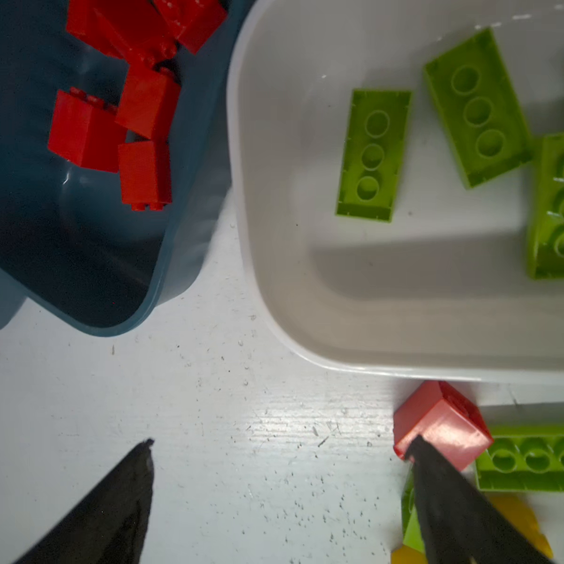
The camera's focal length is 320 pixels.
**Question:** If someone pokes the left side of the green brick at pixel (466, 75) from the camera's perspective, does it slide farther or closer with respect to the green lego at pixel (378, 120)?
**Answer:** Farther

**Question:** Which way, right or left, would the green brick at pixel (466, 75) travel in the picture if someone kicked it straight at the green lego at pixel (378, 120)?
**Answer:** Left

